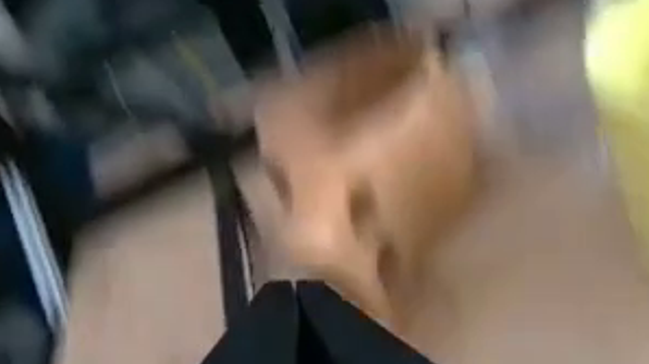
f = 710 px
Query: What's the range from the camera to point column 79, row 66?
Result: ~1107 millimetres
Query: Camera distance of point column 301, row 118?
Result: ~353 millimetres
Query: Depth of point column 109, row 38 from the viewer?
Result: ~1104 millimetres
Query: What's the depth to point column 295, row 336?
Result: ~84 millimetres
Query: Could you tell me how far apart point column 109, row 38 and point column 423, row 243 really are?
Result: ~913 millimetres
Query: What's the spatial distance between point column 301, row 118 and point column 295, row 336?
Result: ~273 millimetres
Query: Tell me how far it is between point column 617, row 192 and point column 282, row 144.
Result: ~139 millimetres
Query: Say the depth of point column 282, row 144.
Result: ~310 millimetres
